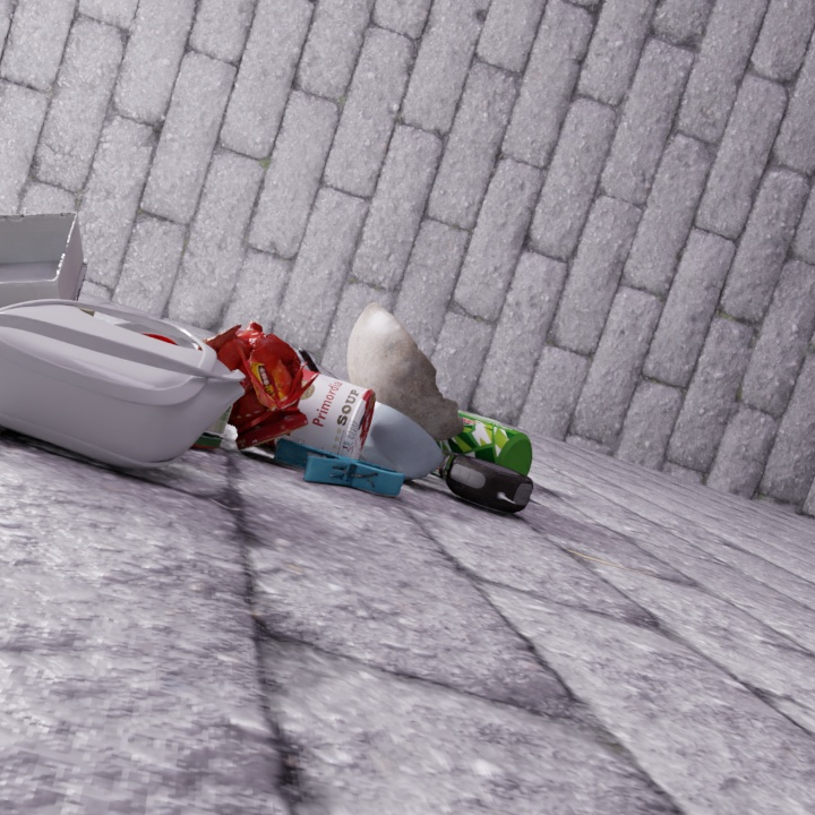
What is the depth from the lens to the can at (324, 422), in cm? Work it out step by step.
Edge pixels: (274, 437), (373, 393)
Real size across the view ≈ 10.8 cm
Size in pixels = √((373 − 274)² + (437 − 393)²) = 108 px
Focal length ≈ 1040 px
Distance = focal length × real size / size in pixels = 1040 × 10.8 / 108 = 104.0 cm
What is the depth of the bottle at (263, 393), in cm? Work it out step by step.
Edge pixels: (251, 322), (283, 435)
Real size across the view ≈ 10.7 cm
Size in pixels = √((283 − 251)² + (435 − 322)²) = 117 px
Distance = focal length × real size / size in pixels = 1040 × 10.7 / 117 = 95.1 cm
